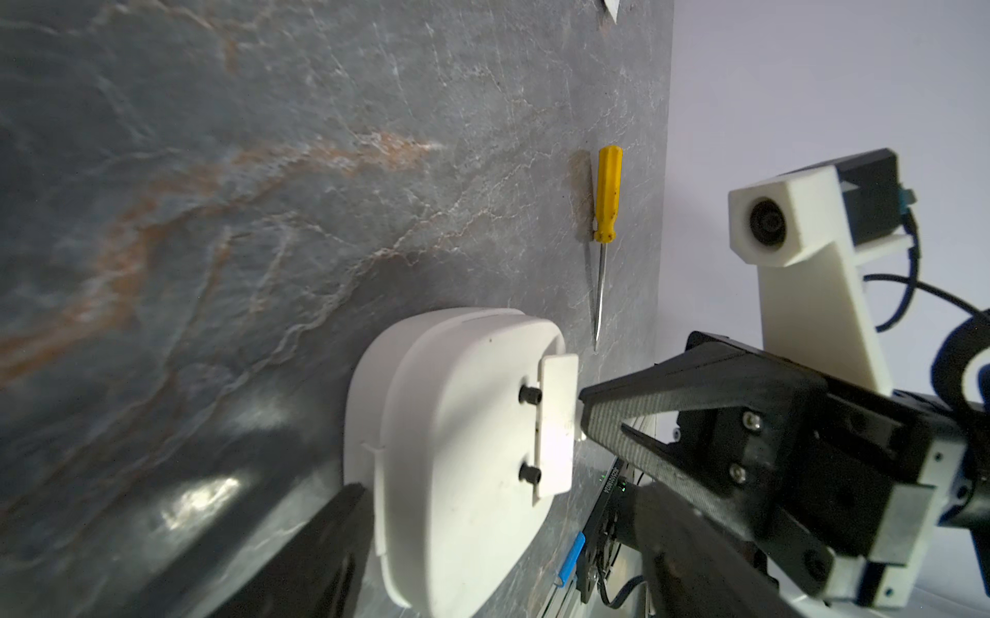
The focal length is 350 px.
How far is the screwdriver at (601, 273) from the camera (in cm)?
27.2
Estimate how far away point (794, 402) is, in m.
0.118
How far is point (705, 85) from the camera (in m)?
0.501
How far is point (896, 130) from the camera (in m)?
0.425
